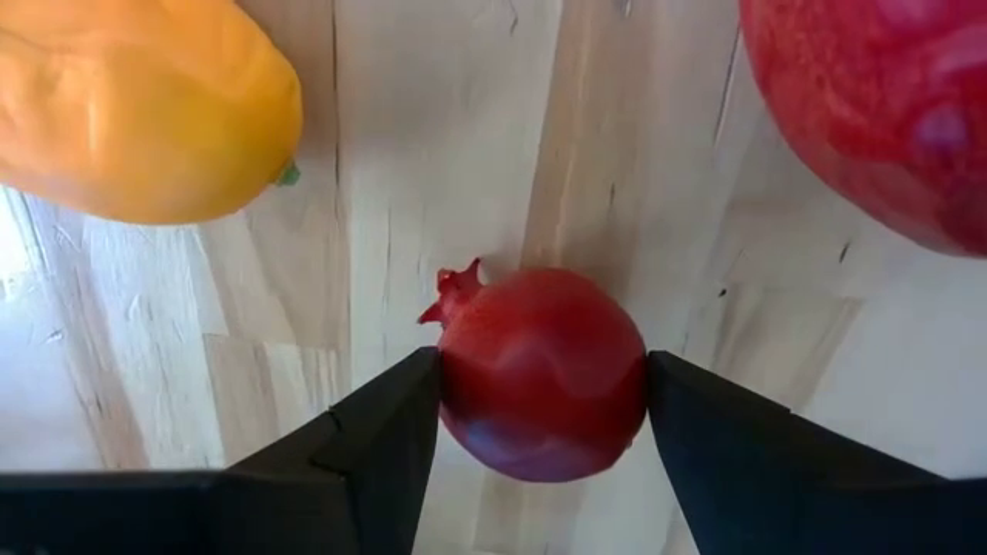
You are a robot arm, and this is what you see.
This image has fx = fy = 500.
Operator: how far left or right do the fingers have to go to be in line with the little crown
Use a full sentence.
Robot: The side offset from the fingertips to the little crown works out to 0.2 centimetres to the left.
